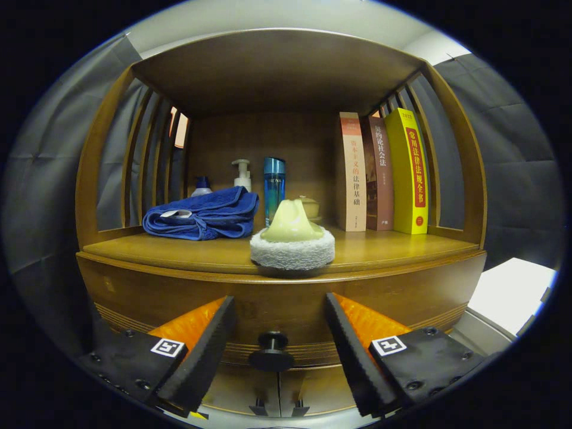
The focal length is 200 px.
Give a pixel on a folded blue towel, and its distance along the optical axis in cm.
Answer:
(202, 215), 28.6 cm

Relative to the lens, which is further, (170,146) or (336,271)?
(170,146)

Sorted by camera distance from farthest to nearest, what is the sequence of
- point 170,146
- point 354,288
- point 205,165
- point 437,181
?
point 205,165 → point 170,146 → point 437,181 → point 354,288

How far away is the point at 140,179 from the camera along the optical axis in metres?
0.31

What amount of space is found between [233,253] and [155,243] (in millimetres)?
131

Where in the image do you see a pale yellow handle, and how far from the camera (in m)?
[292,238], 0.160 m

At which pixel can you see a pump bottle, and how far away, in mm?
(242, 174), 506 mm

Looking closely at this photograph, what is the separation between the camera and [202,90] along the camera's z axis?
0.36m

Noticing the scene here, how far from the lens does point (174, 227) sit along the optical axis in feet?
0.91

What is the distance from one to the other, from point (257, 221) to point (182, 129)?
398mm

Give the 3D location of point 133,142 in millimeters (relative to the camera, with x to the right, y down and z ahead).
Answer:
(-295, -169, 269)

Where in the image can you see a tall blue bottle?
[274, 187]

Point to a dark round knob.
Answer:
(271, 351)

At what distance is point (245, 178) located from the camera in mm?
505

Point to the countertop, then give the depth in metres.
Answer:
(226, 253), 0.205 metres

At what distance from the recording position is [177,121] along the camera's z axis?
426mm

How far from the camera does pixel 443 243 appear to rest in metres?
0.21

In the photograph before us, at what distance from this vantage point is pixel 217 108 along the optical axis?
0.47 metres

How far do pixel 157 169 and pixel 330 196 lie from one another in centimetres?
46.6

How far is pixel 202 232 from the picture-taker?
0.887 feet

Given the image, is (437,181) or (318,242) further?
(437,181)

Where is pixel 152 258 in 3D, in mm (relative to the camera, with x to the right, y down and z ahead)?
(-138, 51, 163)

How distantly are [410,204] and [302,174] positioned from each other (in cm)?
32.1
